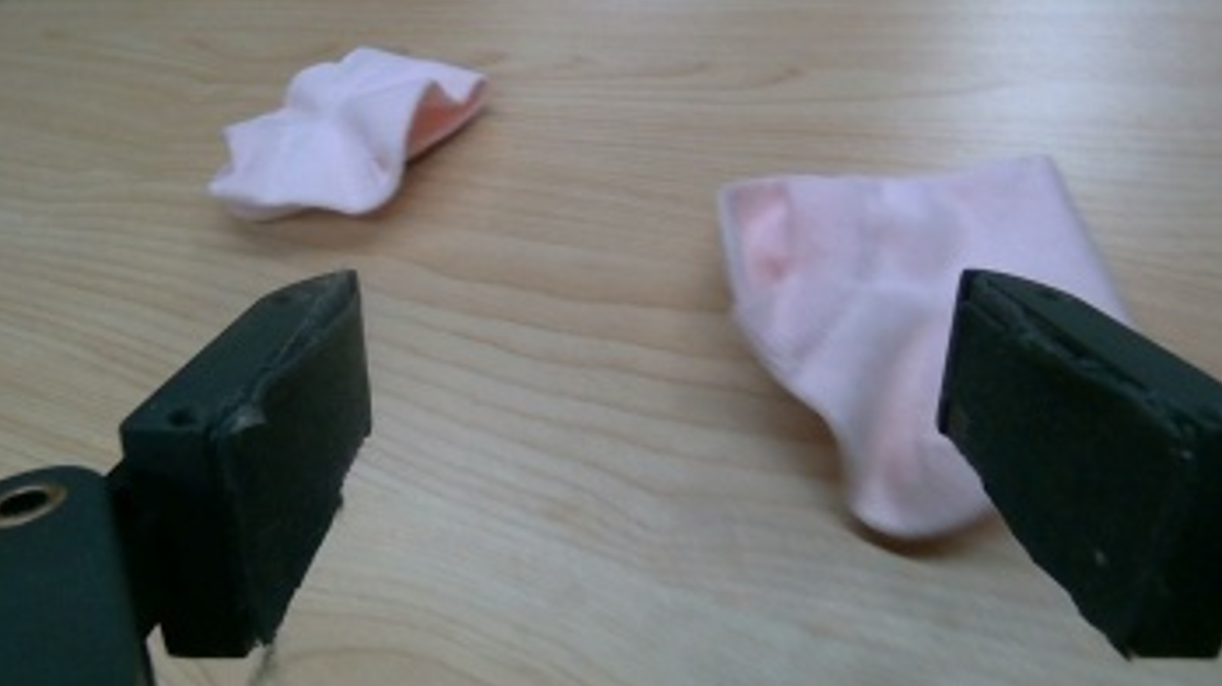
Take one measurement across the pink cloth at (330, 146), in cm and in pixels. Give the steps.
True size: about 8.9 cm
Edges: (241, 215), (438, 64)
Size in pixels = sqrt((438 - 241)^2 + (215 - 64)^2) = 248 px
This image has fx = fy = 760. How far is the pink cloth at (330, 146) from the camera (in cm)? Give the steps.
Depth = focal length * true size / size in pixels = 760 * 8.9 / 248 = 27.3 cm
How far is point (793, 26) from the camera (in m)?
0.280
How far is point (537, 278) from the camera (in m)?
0.224
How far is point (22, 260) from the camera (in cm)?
28.7
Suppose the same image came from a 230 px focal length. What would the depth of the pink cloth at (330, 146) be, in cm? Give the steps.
Depth = focal length * true size / size in pixels = 230 * 8.9 / 248 = 8.3 cm
